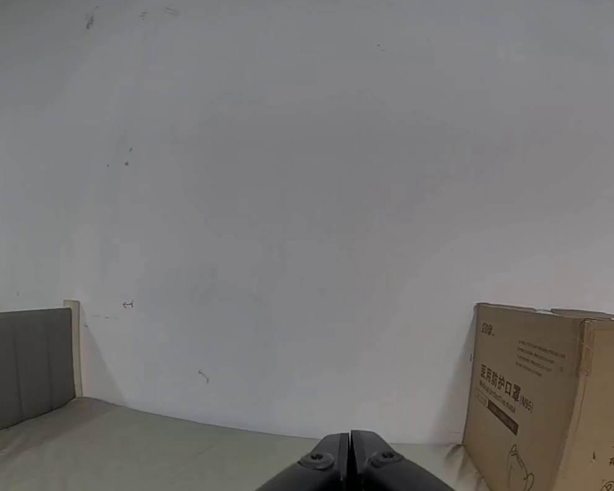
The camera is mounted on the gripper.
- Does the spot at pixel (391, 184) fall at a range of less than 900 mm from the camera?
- no
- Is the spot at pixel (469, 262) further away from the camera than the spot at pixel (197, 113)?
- no
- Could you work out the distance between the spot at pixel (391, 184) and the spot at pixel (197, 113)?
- about 783 mm
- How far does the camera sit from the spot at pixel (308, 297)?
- about 1140 mm
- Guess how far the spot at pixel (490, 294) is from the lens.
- about 1059 mm
